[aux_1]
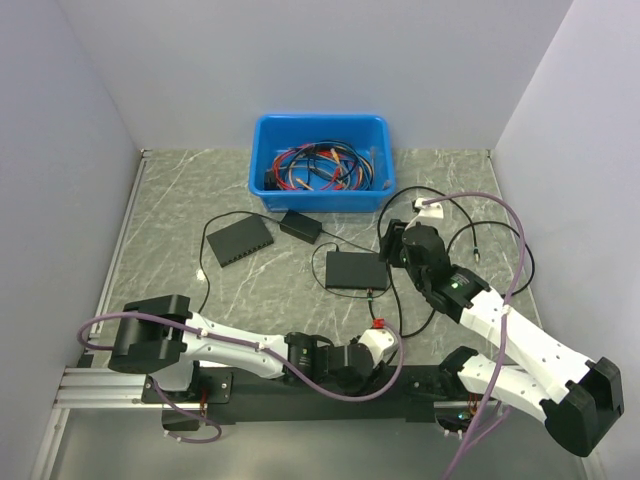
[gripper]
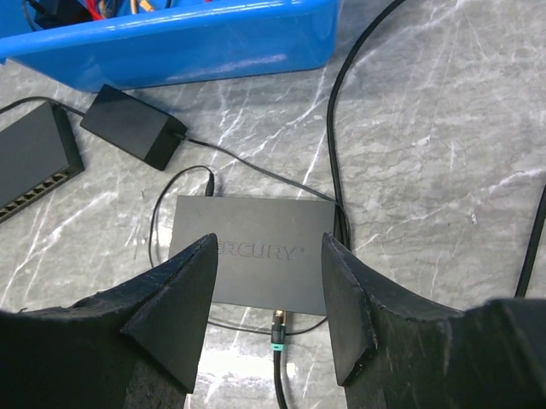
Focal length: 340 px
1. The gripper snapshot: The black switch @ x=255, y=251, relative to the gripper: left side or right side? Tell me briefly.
Left, judging by the image.
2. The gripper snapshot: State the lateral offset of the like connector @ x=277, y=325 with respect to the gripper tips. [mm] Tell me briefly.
4 millimeters to the right, approximately.
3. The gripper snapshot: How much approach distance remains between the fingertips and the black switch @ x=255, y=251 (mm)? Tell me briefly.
Around 80 millimeters forward.
